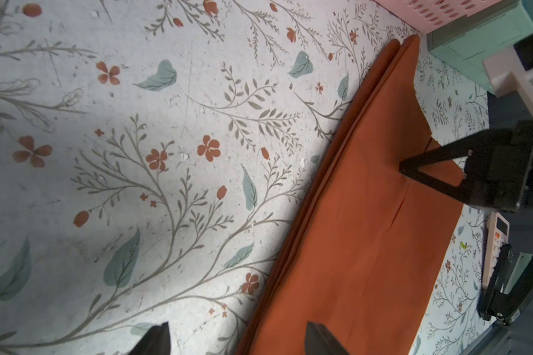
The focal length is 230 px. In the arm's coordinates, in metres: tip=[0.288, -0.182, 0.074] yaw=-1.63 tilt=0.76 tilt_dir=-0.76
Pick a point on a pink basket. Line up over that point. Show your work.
Pink basket: pixel (427, 14)
Spot straight below the gripper: (184, 297)
Gap right in the picture ≈ 0.308 m
Gap up in the picture ≈ 0.296 m
Picture right, in the arm's axes = (cos(yaw), sin(yaw)) = (cos(-1.63), sin(-1.63)) = (-0.059, -0.998)
Picture up, in the arm's axes = (-sin(yaw), cos(yaw)) = (0.998, -0.059)
Move = gap right × picture right + gap up × picture up = 0.308 × (-0.059, -0.998) + 0.296 × (0.998, -0.059) = (0.277, -0.325) m
New position = tip + move = (0.288, -0.182) + (0.277, -0.325) = (0.565, -0.507) m
Length of the move = √(0.277² + (-0.325)²) = 0.427 m
Lined up already (within 0.02 m)? 0.427 ≥ 0.02, so no
